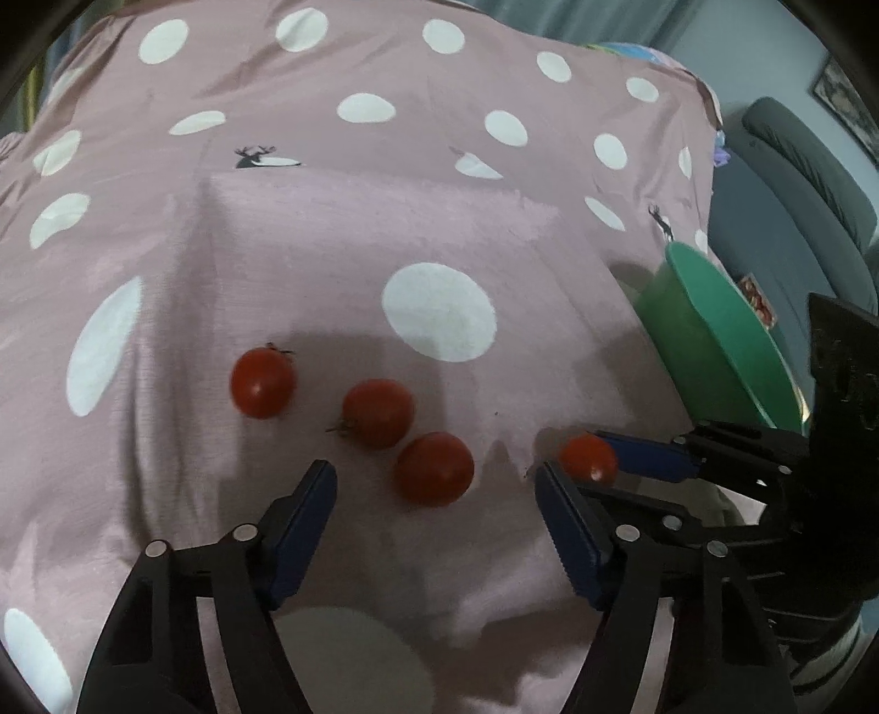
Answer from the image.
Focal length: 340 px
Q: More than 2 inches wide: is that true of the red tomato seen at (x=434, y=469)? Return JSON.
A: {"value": false}
